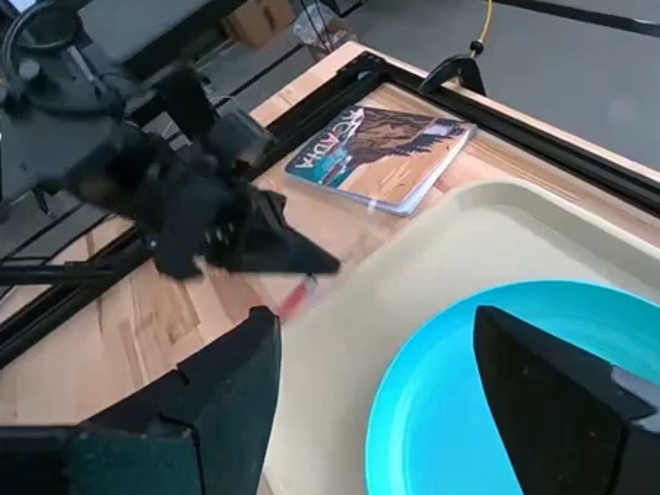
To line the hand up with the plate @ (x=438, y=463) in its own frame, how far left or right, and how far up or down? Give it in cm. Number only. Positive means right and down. 6.4, 22.1
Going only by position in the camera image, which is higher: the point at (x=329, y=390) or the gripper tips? the gripper tips
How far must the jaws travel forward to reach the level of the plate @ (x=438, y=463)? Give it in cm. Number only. 17.7
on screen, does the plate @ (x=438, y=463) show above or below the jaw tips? below
